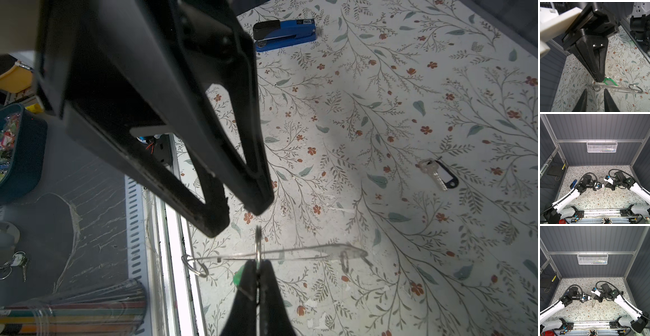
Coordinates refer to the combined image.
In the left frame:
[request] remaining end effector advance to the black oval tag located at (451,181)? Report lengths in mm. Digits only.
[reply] 190
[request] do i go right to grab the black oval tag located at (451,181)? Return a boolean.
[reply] true
